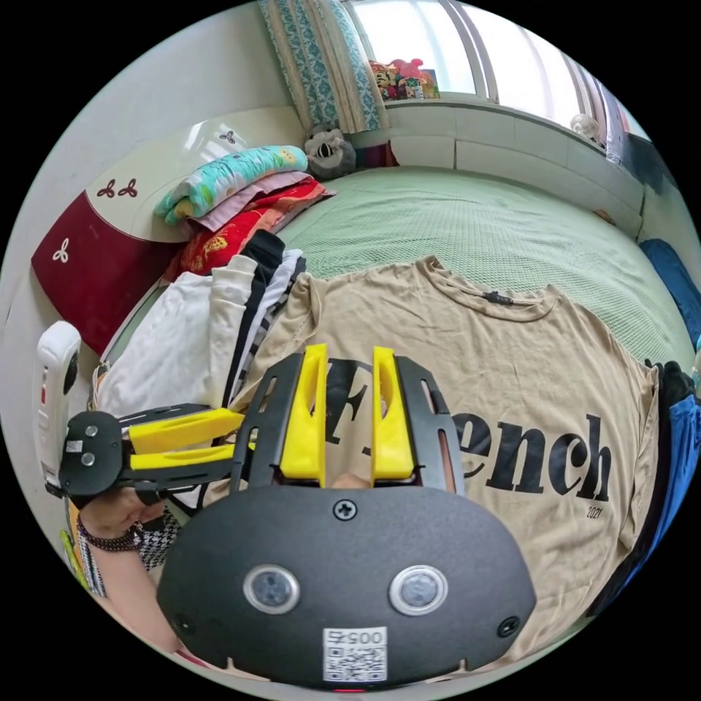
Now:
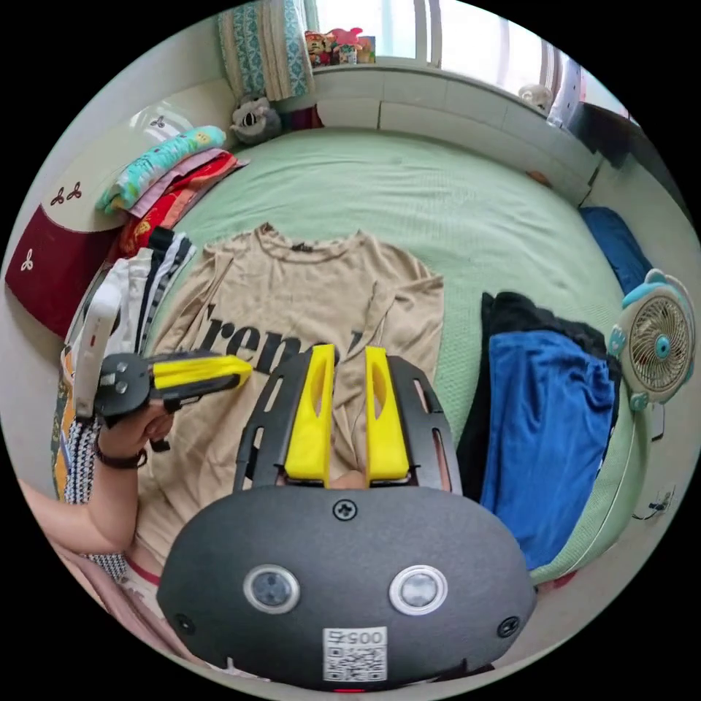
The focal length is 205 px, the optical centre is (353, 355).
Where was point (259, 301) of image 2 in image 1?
[469, 372]
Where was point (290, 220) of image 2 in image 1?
[454, 258]
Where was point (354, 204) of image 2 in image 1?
[512, 250]
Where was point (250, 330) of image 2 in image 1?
[469, 420]
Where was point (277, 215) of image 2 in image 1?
[430, 249]
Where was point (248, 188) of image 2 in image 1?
[357, 217]
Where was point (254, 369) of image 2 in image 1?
[487, 483]
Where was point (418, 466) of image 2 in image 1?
on the gripper
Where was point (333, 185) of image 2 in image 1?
[470, 223]
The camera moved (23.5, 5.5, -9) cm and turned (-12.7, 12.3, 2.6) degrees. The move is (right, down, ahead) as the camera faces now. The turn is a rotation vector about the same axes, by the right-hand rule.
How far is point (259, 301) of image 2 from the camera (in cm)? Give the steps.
Same point in image 1: (469, 372)
Lens distortion: too large to triangulate
Depth ~ 31.1 cm
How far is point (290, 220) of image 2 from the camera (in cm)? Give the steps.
Same point in image 1: (454, 258)
Lens distortion: too large to triangulate
Depth ~ 37.7 cm
